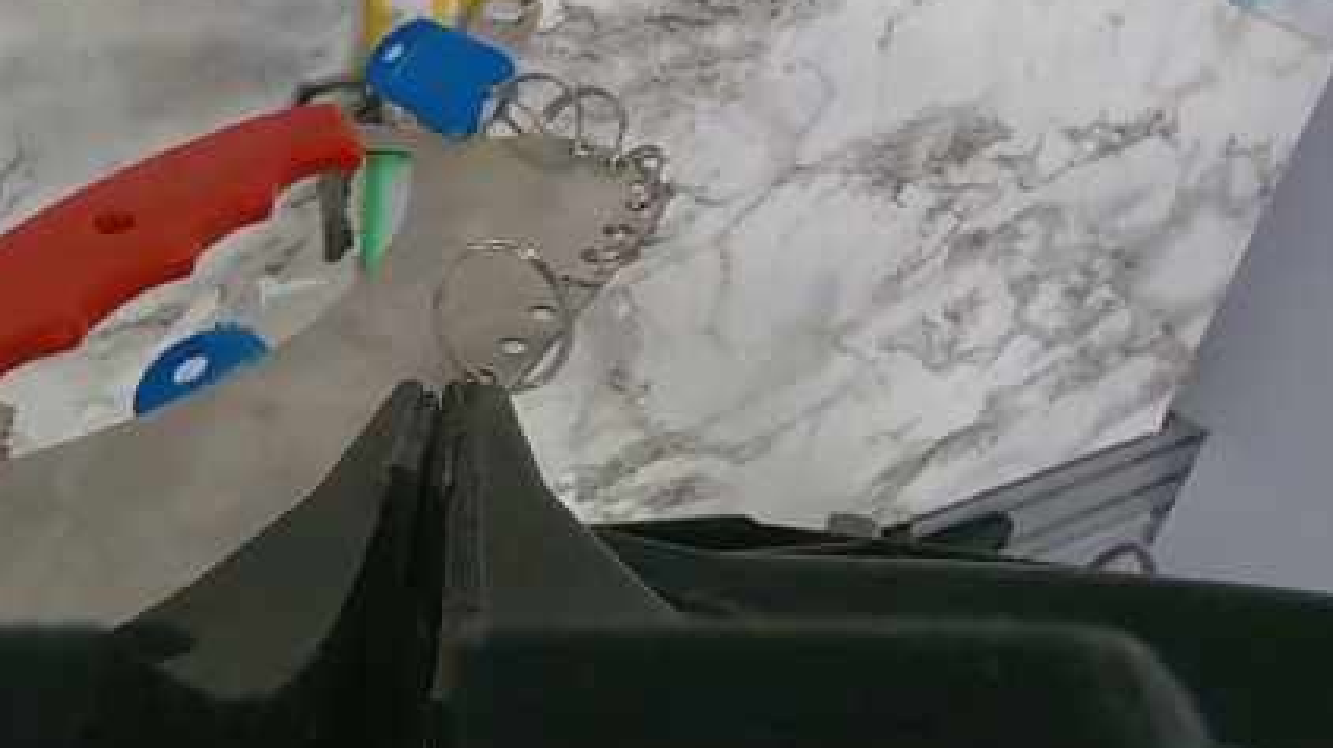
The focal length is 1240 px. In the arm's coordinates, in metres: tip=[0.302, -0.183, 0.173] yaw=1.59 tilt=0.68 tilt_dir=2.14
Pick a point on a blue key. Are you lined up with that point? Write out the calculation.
Blue key: pixel (412, 74)
Where the gripper would land if it went straight down: (211, 186)
Offset right in the image ≈ 0.067 m
Offset up in the image ≈ -0.014 m (measured parallel to the ground, though from here the point appears above the landing spot)
Image right, in the arm's axes = (cos(yaw), sin(yaw)) = (cos(1.59), sin(1.59)) = (-0.019, 1.000)
Image up, in the arm's axes = (-sin(yaw), cos(yaw)) = (-1.000, -0.019)
Move = offset right * image right + offset up * image up = 0.067 * (-0.019, 1.000) + (-0.014) * (-1.000, -0.019) = (0.013, 0.067) m
Goal = tip + move = (0.302, -0.183) + (0.013, 0.067) = (0.315, -0.116) m
Distance to move = sqrt(0.013^2 + 0.067^2) = 0.068 m
Lined up (within 0.02 m)? 0.068 >= 0.02, so no
